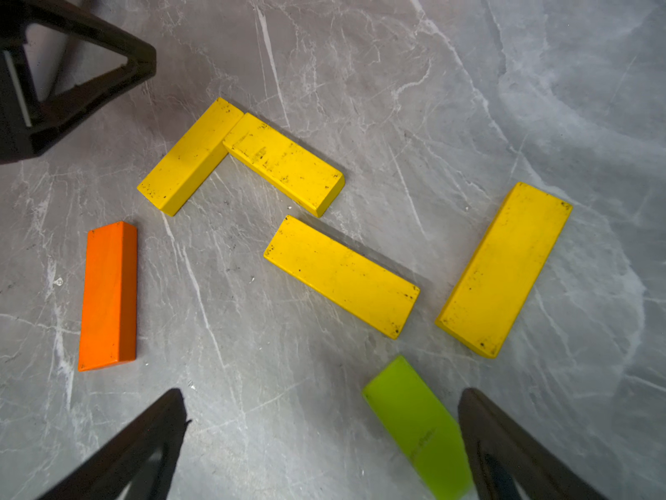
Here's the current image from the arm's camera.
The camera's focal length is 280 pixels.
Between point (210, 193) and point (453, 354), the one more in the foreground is point (453, 354).
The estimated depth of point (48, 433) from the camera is 173 mm.
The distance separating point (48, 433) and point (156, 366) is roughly 80 mm.
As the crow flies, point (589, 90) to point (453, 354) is 187 mm.
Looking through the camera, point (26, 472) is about 168 mm away.
